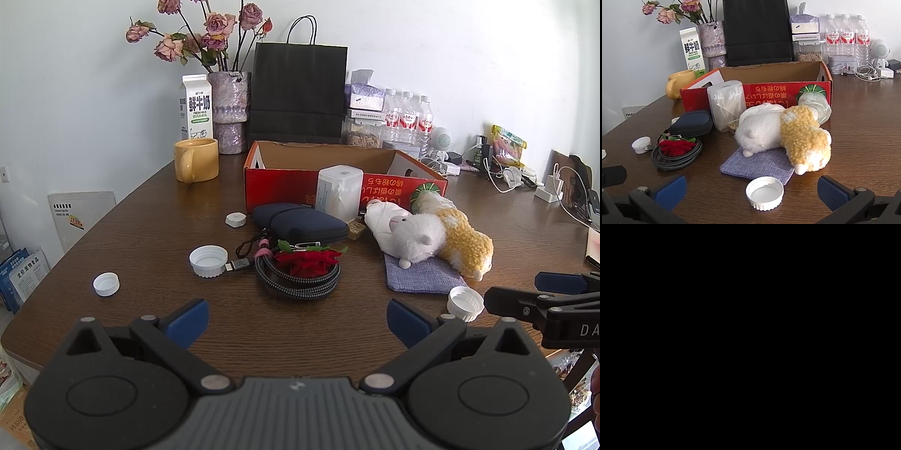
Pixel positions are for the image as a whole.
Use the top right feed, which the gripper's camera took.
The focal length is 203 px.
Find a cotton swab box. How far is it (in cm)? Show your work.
Pixel: (726, 104)
Edge pixels: (710, 109), (745, 102)
Apparent size = sqrt((745 - 710)**2 + (109 - 102)**2) = 36 px
Real size ~ 6.4 cm
Distance from the camera = focal length * real size / apparent size = 203 * 6.4 / 36 = 36.1 cm
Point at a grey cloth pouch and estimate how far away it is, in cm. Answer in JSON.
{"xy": [760, 166], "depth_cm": 25.8}
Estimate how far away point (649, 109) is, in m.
0.59
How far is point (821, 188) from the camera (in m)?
0.12
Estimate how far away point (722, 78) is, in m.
0.63
